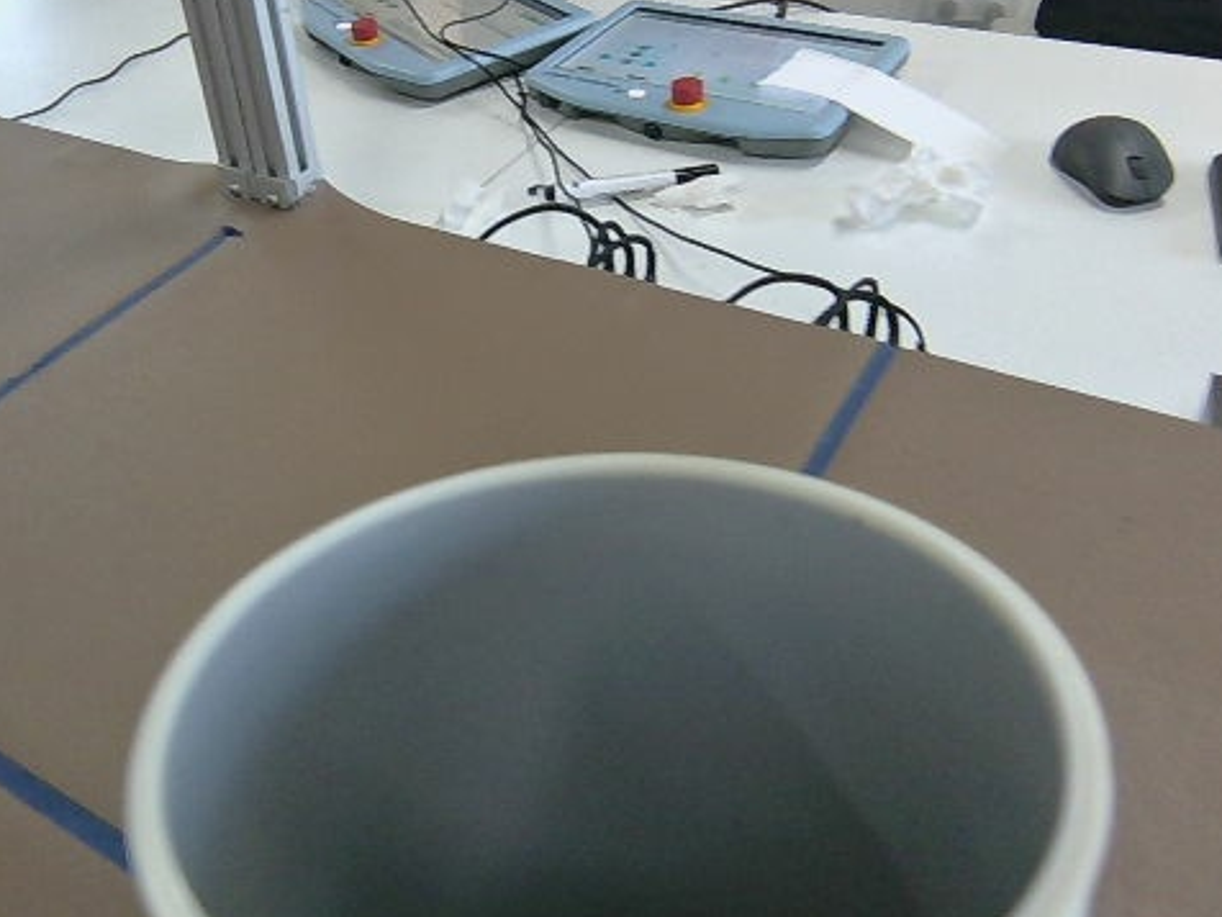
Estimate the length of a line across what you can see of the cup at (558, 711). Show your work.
Real size ~ 8.7 cm
Edge pixels: (145, 711), (1100, 711)
Size in pixels = 1100 - 145 = 955 px
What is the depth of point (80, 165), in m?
0.861
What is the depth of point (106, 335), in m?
0.678
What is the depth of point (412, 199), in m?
0.984
